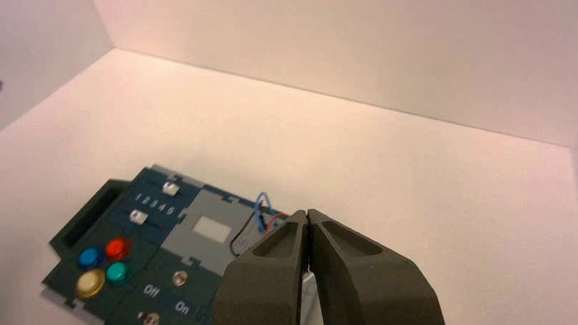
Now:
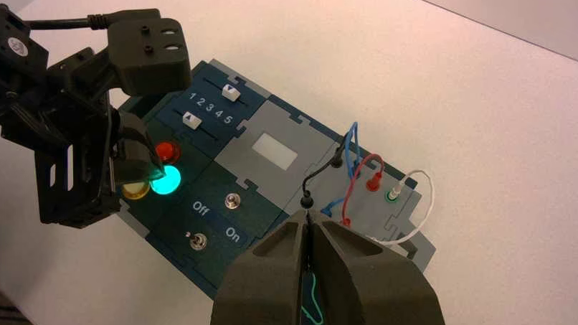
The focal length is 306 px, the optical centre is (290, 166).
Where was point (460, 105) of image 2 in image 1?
[362, 165]
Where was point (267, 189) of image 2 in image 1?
[208, 262]
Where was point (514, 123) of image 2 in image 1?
[405, 171]
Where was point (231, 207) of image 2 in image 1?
[179, 284]
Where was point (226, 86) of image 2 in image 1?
[166, 184]
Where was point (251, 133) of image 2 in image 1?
[191, 218]
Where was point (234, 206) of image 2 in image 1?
[181, 282]
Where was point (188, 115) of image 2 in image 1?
[135, 212]
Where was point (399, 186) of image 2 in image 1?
hidden
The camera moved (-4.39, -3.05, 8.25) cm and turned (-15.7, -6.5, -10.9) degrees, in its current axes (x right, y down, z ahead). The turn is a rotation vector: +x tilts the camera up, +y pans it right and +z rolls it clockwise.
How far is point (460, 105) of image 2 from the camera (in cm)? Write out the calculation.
Match in image 1: (362, 165)
Lens distortion: small
Without the rotation = (362, 165) rotated by (15.7, 6.5, 10.9) degrees = (410, 96)
Shift in x = 410 − 460 = -50 px
Pixels from centre = 410 − 290 = 120 px
Depth = (focal length × move right − pixels from centre × move ahead) ÷ shift = (306 × (-4.39) − 120 × 8.25) ÷ (-50) = (-1343.34 − 990) ÷ (-50) = -2333.34 ÷ (-50) = 46.7 cm
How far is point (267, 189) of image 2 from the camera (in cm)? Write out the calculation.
Match in image 1: (208, 262)
Lens distortion: small
Without the rotation = (208, 262) rotated by (15.7, 6.5, 10.9) degrees = (239, 162)
Shift in x = 239 − 267 = -28 px
Pixels from centre = 239 − 290 = -51 px
Depth = (focal length × move right − pixels from centre × move ahead) ÷ shift = (306 × (-4.39) − (-51) × 8.25) ÷ (-28) = (-1343.34 − (-420.75)) ÷ (-28) = -922.59 ÷ (-28) = 32.9 cm
